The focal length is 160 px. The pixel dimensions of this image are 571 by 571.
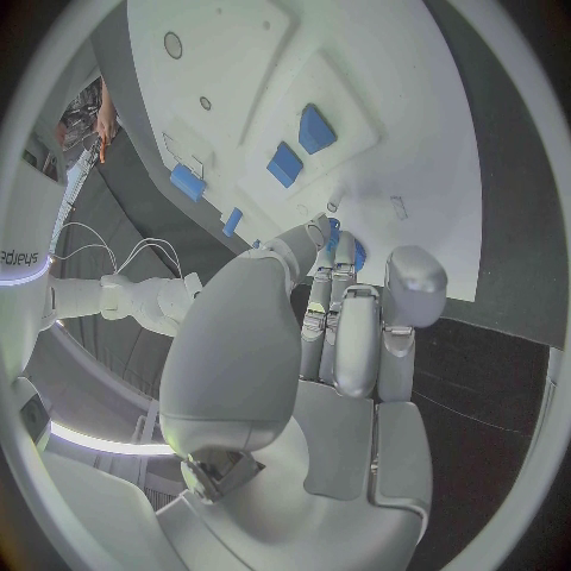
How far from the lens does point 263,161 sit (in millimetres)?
133

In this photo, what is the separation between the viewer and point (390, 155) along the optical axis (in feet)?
0.246

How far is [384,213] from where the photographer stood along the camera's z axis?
113 mm

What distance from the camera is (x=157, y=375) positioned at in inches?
34.32

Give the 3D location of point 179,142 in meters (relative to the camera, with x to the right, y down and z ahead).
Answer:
(-0.134, -0.141, 0.140)

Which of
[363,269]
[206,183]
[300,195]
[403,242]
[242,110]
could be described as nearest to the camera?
[242,110]

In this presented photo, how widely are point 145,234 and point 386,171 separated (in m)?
1.251

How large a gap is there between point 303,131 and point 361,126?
3.2cm

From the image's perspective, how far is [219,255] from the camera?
3.355ft

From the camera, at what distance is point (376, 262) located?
167mm

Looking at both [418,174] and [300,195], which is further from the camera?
[300,195]

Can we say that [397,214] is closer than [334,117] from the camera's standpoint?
No

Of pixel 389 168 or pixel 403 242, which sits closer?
pixel 389 168

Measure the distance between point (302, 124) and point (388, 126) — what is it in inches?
1.91

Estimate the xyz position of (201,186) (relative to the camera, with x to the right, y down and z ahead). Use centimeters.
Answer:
(-15.7, -14.5, 24.5)

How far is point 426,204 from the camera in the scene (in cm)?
8.3

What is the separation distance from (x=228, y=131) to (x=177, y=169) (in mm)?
177

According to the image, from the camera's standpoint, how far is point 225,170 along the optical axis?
0.183m

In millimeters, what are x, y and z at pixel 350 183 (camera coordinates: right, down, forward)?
(48, -64, 111)

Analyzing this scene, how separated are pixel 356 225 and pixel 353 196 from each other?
0.029 m

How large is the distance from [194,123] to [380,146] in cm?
17.8

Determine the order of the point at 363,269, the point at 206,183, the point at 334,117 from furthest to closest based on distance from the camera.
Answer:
the point at 206,183 → the point at 363,269 → the point at 334,117

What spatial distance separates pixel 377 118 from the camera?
0.062 metres
